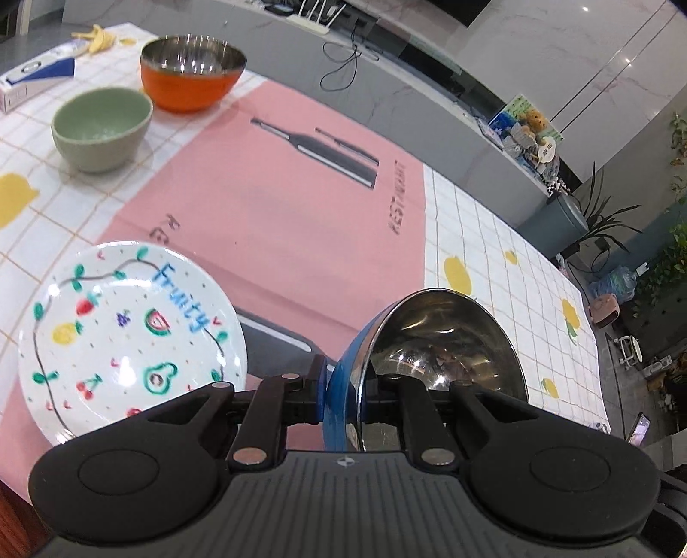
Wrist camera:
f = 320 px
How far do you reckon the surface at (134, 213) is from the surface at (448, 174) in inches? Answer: around 59.3 inches
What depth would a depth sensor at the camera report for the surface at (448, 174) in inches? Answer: around 57.4 inches
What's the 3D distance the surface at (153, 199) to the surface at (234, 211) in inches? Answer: around 2.9 inches
